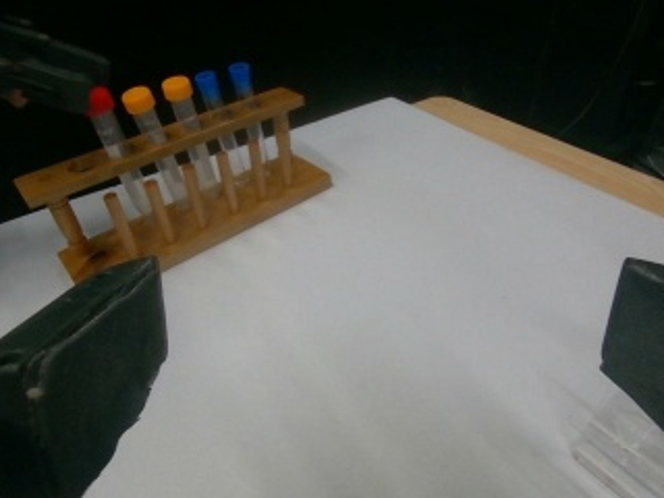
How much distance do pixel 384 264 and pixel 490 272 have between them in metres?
0.08

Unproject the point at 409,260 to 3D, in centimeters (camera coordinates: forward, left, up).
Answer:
(36.1, -6.2, -0.9)

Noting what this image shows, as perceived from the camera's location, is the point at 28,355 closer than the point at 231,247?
Yes

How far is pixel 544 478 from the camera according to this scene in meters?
0.23

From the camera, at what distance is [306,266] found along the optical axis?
36.3 centimetres

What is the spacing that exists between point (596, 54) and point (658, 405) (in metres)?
1.53

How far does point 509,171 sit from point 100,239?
0.39 m

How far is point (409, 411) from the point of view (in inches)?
10.20

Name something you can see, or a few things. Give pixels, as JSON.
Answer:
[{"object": "wooden rack", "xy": [179, 181]}]

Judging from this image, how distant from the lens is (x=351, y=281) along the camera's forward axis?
0.35m

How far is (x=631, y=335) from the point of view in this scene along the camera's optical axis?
0.261ft

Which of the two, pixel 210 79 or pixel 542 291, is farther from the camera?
pixel 210 79

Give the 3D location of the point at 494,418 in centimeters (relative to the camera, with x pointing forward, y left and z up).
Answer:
(25.2, -9.2, -9.5)

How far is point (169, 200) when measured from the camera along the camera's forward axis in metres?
0.46

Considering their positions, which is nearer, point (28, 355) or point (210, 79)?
point (28, 355)

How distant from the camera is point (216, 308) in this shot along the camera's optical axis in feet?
1.09

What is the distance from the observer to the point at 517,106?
1.50 m

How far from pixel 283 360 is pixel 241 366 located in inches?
1.05
